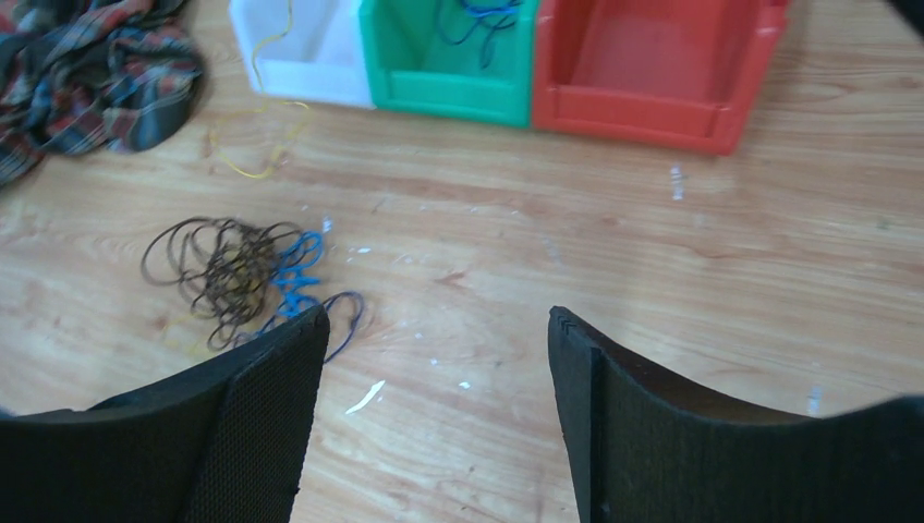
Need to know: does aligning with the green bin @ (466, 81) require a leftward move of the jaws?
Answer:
no
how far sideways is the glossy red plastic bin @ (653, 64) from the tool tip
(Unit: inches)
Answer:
Close to 5.4 in to the right.
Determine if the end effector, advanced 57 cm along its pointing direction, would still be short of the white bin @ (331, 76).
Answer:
no
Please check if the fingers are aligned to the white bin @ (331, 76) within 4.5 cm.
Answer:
no
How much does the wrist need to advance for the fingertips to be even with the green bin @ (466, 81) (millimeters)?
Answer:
Around 207 mm to go.
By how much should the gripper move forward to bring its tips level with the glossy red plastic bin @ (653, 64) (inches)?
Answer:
The glossy red plastic bin @ (653, 64) is 8.8 in ahead.
